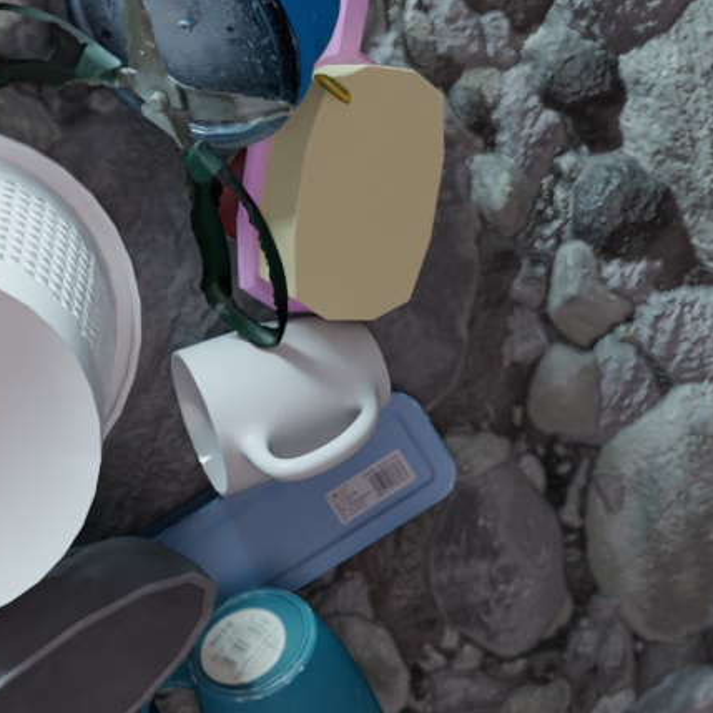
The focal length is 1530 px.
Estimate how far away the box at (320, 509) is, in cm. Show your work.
Endpoints: (199, 566), (440, 438)
True size ≈ 13.6 cm
Size in the image = sqrt((440 - 199)^2 + (566 - 438)^2) = 273 px
Depth = focal length * true size / size in the image = 1530 * 13.6 / 273 = 76.2 cm
